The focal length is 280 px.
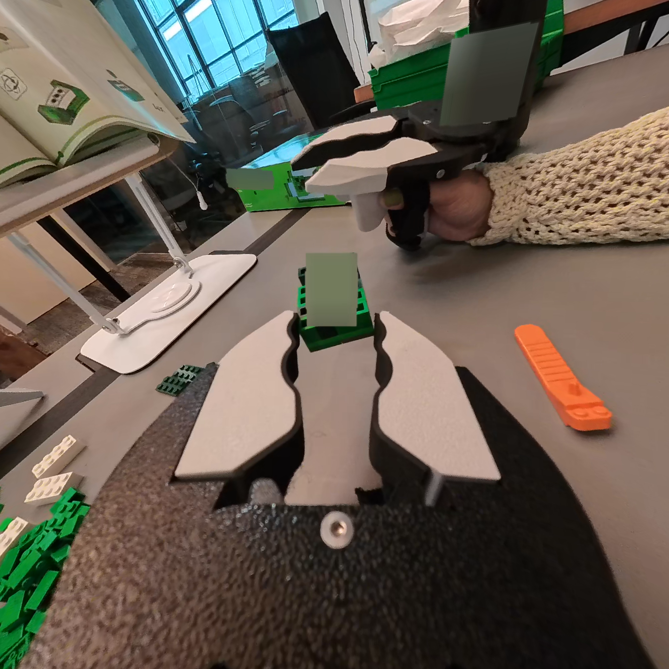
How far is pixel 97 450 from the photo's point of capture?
0.234 meters

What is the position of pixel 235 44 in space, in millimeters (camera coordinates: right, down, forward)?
(-1476, -4309, 4164)

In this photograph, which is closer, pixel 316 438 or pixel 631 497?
pixel 631 497

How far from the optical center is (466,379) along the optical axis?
0.288ft

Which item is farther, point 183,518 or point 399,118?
point 399,118

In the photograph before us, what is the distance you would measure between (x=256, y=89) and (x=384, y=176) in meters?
4.382

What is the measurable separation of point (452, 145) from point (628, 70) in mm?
614

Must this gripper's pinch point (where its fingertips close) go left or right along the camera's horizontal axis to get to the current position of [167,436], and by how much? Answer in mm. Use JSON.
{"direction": "left", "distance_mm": 42}

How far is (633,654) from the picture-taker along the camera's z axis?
4.0 cm

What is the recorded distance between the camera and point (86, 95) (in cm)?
24.7

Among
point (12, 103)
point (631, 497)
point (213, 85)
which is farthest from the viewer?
point (213, 85)

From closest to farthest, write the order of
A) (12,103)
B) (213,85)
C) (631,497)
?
(631,497)
(12,103)
(213,85)

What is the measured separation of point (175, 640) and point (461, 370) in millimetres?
88

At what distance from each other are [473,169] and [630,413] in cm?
20.9

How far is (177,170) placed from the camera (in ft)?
8.944

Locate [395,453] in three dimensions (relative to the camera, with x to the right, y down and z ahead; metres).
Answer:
(0.015, 0.029, 0.068)

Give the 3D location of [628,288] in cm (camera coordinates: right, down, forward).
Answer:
(19.5, -3.0, 18.7)

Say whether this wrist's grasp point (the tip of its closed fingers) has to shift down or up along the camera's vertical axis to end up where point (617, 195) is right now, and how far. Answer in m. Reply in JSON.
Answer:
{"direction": "up", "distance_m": 0.091}

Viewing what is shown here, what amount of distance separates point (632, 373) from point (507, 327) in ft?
0.213

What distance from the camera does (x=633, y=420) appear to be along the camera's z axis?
13.5cm

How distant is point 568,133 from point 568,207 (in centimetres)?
27.7

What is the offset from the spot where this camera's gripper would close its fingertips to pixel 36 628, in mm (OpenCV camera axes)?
(-156, 163, 3)

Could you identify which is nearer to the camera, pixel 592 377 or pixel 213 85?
pixel 592 377

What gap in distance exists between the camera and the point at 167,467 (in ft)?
0.206

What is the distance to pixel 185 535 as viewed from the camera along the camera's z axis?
0.049 metres

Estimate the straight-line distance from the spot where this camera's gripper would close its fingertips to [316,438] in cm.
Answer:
8.5

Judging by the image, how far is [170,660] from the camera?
0.037 m
